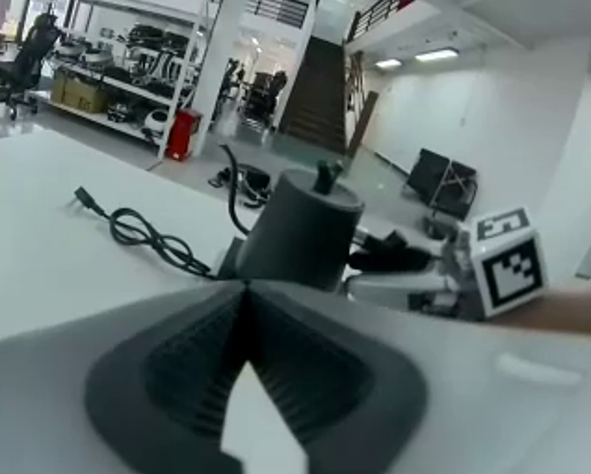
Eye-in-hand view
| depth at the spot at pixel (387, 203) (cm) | 382.4 |
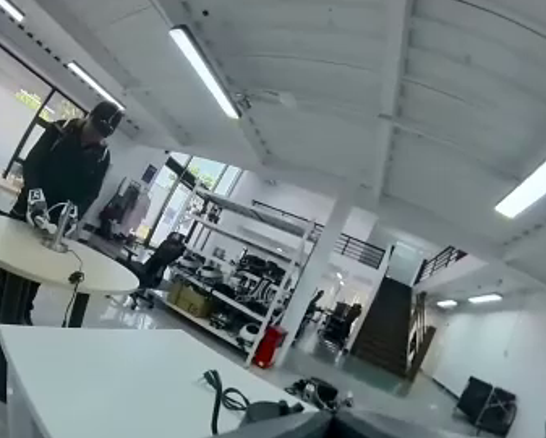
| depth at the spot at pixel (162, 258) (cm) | 302.6 |
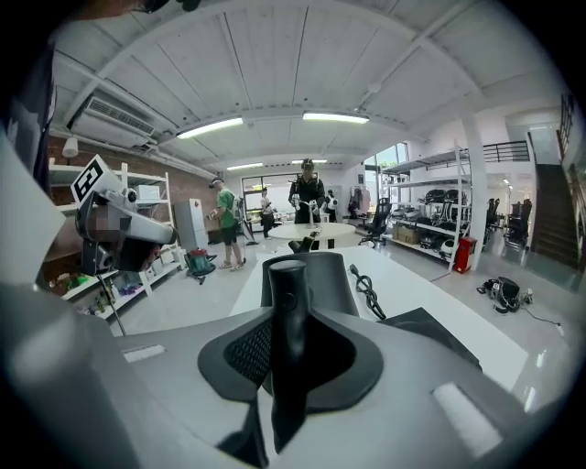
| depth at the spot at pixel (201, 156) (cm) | 329.4 |
